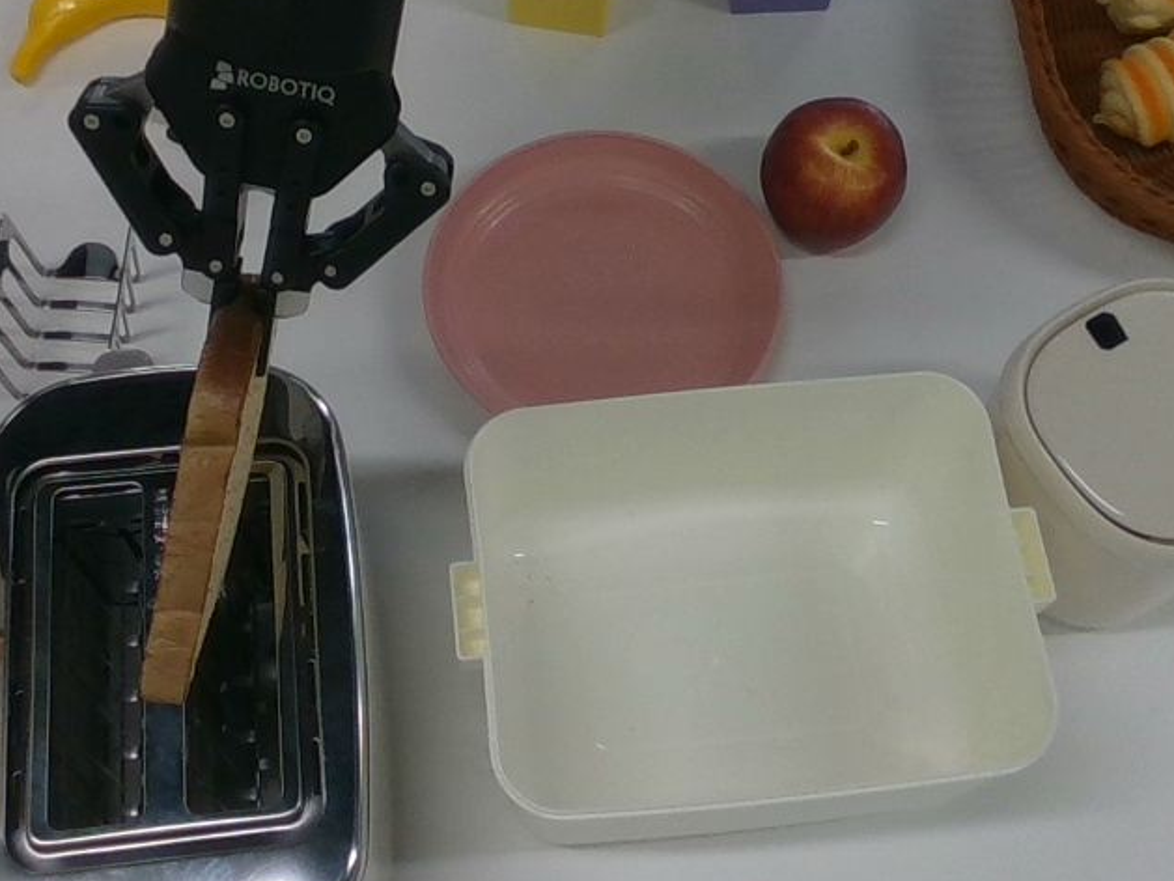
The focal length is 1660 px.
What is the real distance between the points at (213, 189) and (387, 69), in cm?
7.2
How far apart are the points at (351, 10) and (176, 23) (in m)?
0.059
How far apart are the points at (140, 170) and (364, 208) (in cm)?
7.7
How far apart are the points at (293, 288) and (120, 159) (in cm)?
7.3
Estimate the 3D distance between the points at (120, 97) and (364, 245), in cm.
9.4
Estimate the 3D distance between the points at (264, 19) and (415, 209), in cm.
9.0
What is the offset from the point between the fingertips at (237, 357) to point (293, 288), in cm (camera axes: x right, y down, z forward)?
2.5, -2.4, -2.9
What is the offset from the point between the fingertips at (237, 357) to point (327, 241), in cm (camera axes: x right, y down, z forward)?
3.6, -4.1, -2.5
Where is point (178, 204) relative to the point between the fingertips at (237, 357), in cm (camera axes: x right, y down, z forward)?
-1.6, -5.4, -2.6
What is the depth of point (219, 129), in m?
0.544
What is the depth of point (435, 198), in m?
0.566
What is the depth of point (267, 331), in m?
0.594
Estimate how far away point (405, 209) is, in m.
0.567
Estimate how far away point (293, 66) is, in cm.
51.4
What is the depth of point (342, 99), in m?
0.548
